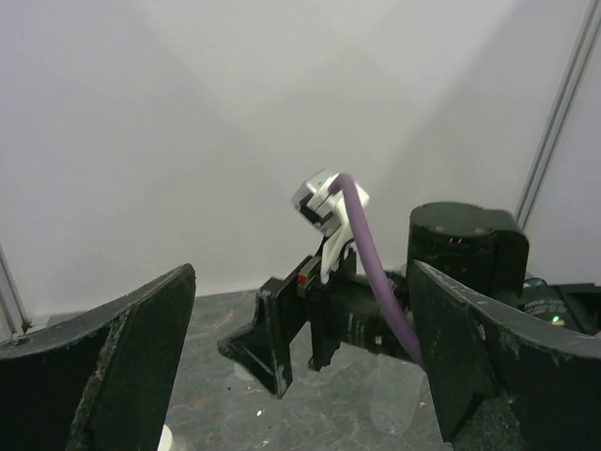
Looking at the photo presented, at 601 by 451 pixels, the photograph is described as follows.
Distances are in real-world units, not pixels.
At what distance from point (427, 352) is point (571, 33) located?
98.0 cm

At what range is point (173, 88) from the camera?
0.62 m

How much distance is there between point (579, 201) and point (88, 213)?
105.3cm

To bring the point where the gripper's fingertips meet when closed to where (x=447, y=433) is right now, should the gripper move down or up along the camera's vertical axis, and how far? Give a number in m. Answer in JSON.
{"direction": "down", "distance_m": 0.045}

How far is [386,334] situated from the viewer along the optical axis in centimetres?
26.0

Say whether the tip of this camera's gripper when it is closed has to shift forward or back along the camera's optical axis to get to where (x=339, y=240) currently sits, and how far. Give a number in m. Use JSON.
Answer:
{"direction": "forward", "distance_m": 0.120}

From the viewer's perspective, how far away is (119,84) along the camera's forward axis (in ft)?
1.93

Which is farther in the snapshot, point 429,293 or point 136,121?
point 136,121

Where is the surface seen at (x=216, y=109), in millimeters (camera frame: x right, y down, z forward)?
(-159, -209, 652)

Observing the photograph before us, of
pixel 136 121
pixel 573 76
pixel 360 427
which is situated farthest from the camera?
pixel 573 76

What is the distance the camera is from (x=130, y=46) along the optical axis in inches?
22.46

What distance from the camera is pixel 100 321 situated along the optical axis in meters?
0.09

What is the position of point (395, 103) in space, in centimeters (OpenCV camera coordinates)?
(18.4, -25.2, 75.1)

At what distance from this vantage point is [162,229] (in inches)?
28.37

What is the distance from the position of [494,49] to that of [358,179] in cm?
39.0

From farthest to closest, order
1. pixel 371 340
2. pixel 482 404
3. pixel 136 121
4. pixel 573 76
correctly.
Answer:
pixel 573 76 > pixel 136 121 > pixel 371 340 > pixel 482 404

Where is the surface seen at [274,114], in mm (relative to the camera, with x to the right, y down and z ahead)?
(-58, -211, 687)

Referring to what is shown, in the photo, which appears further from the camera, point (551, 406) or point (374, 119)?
point (374, 119)

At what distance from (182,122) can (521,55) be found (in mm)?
723

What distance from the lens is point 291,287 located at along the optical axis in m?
0.26

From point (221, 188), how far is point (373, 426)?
0.49m

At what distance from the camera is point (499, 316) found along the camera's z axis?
9.2 cm

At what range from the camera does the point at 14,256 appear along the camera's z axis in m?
0.66

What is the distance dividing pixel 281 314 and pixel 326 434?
0.36 m

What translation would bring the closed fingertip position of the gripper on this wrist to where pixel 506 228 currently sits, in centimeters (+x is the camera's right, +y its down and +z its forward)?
(11.8, -1.8, 6.2)

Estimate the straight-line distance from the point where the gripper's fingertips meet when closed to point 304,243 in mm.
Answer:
688

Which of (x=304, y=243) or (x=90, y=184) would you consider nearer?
(x=90, y=184)
